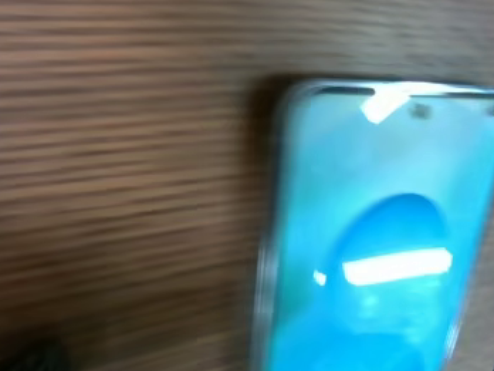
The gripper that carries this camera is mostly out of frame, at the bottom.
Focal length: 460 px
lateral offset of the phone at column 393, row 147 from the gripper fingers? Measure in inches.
Right by 1 in.
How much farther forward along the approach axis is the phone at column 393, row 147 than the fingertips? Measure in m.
0.03 m.
